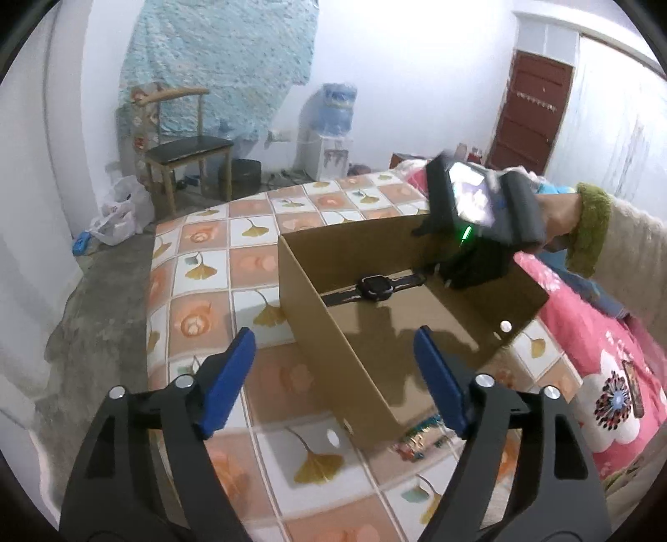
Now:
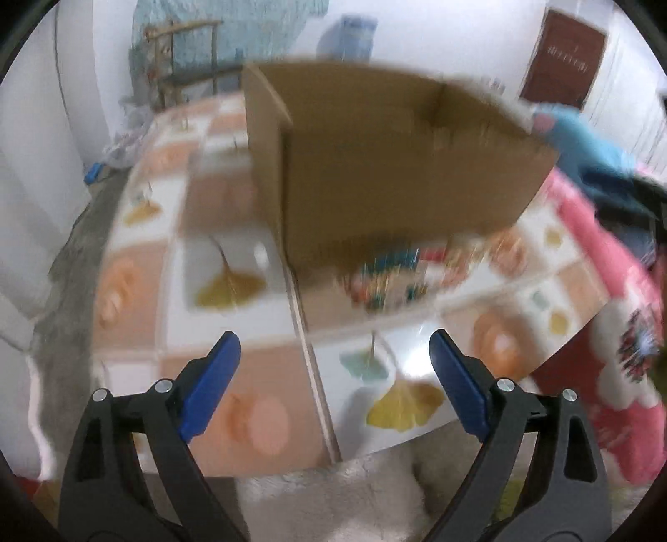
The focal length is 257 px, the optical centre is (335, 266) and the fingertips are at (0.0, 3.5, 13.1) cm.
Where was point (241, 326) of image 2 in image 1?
[334, 491]
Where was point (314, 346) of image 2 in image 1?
[384, 492]
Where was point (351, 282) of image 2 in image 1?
[400, 448]
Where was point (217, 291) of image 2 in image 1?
[310, 471]
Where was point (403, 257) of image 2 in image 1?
[430, 419]
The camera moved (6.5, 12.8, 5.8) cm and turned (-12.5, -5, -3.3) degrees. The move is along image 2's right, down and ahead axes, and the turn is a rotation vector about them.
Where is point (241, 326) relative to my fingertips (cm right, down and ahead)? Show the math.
Same point in image 1: (334, 491)
Lens distortion: large, but it has little effect on this depth
Without the rotation = (334, 491) rotated by (12.5, 5, 3.3) degrees = (345, 407)
Shift in x = 345 - 241 = 104 px
Pixels from centre = 345 - 335 = 10 px
Depth = (focal length × move right - pixels from centre × move ahead) / shift = (257 × 6.5 - 10 × 5.8) / 104 = (1670.5 - 58) / 104 = 1612.5 / 104 = 15.5 cm
Right of the camera ≈ -6.0 cm
Down from the camera ≈ 3.9 cm
From the fingertips = (right, down, depth) - fingertips = (-6.0, 3.9, 15.5) - (0.0, 3.5, 13.1) = (-6.0, 0.4, 2.4) cm
Would closing now pinch that exact spot? no
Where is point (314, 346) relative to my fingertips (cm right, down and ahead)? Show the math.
Same point in image 1: (384, 492)
Lens distortion: too large to triangulate
Depth ≈ 14.9 cm
Right of the camera ≈ -1.3 cm
Down from the camera ≈ 4.8 cm
From the fingertips = (right, down, depth) - fingertips = (-1.3, 4.8, 14.9) - (0.0, 3.5, 13.1) = (-1.3, 1.3, 1.8) cm
Would closing now pinch that exact spot? maybe
